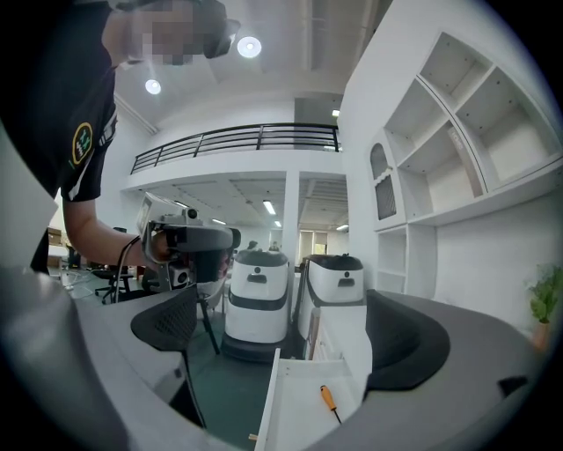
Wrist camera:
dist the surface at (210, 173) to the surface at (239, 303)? About 2.18 m, straight-line.
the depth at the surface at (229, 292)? That's 1.13 m.
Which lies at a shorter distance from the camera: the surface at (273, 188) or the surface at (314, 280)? The surface at (314, 280) is the nearer one.
